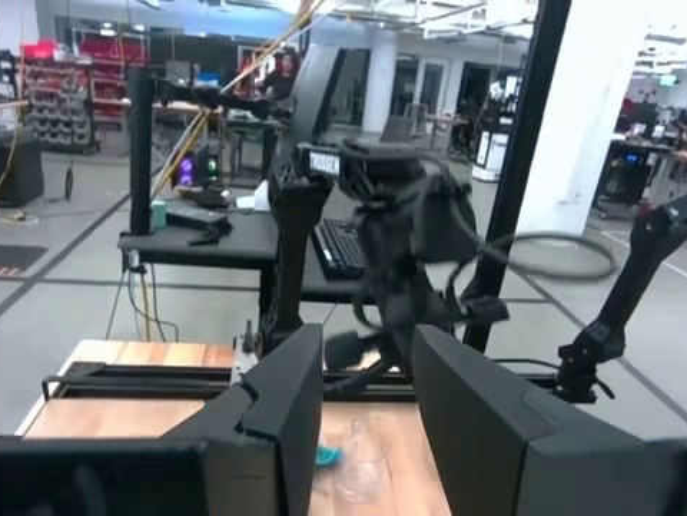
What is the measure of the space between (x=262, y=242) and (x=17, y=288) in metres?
2.36

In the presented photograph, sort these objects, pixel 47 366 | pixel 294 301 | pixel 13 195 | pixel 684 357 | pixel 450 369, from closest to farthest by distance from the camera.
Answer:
pixel 450 369
pixel 294 301
pixel 47 366
pixel 684 357
pixel 13 195

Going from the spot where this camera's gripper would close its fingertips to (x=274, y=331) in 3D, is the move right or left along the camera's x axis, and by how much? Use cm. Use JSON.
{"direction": "left", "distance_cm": 12.7}

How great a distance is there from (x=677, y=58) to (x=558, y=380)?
5.18 meters

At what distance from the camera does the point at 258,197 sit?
146.2cm

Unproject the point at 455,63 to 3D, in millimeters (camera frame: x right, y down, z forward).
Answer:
(1167, -2023, 4883)

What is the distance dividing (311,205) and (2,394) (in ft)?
6.36

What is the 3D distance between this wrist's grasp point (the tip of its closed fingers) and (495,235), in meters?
0.68

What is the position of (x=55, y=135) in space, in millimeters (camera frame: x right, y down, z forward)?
(-2971, -1259, 4646)

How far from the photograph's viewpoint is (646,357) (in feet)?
9.15

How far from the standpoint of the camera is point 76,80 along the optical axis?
452.2cm

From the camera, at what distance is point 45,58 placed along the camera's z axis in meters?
4.38

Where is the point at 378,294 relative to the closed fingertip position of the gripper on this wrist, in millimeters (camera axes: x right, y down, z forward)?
(28, 17, 357)

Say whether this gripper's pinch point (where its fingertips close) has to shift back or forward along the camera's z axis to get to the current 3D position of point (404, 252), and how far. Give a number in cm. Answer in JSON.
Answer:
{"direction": "forward", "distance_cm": 32.8}

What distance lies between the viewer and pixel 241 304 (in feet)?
9.23

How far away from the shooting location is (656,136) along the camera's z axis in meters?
4.81

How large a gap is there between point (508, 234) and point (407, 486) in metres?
0.42

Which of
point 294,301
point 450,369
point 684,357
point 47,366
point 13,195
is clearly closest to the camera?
point 450,369

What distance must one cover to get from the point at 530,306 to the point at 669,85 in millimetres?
3273

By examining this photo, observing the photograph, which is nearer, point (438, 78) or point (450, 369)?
point (450, 369)

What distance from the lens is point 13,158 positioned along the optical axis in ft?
12.56

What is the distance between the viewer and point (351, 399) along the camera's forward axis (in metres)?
0.88

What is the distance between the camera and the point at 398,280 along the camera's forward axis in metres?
0.45

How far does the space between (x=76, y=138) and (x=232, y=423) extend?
553.7 centimetres

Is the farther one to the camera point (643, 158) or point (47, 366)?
point (643, 158)

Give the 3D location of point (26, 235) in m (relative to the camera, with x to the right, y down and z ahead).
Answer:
(-2.455, -0.171, 3.477)

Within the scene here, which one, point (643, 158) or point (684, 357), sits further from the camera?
point (643, 158)
